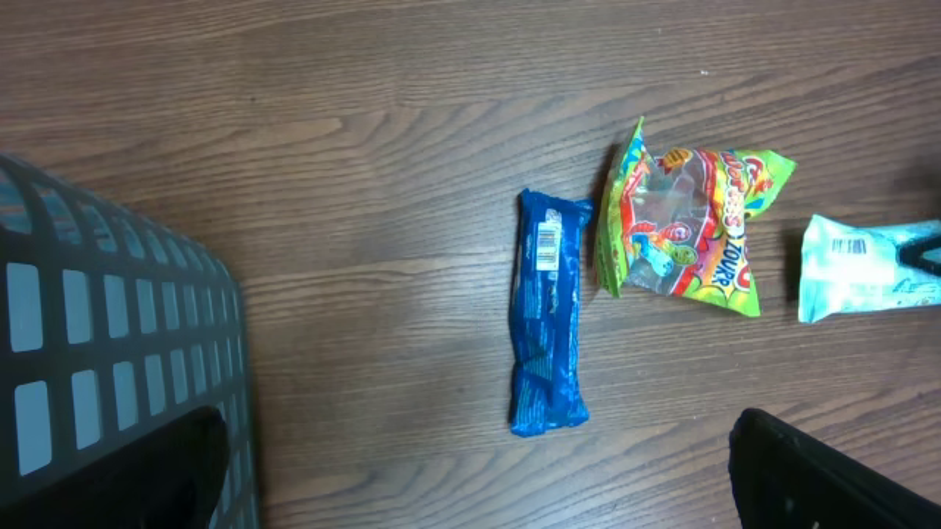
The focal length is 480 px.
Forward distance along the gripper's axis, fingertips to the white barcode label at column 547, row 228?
10.5 in
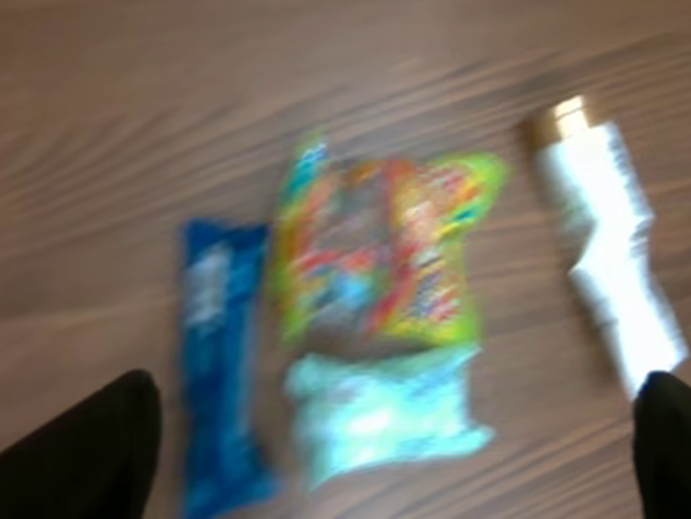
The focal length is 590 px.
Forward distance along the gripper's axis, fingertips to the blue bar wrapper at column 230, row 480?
6.7 in
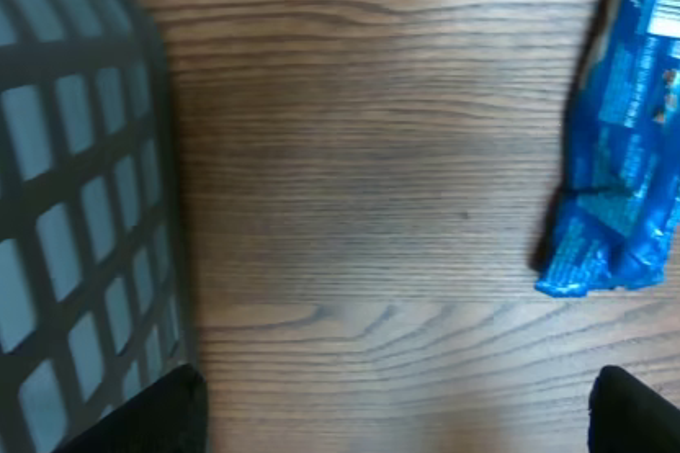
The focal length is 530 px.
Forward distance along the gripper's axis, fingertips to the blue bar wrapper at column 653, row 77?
5.3 in
